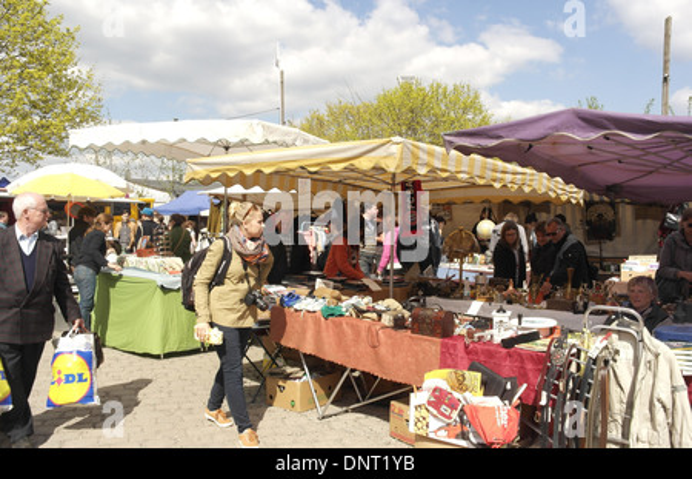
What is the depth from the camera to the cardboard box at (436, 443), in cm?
319.2
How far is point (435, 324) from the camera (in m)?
3.668
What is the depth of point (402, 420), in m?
3.967
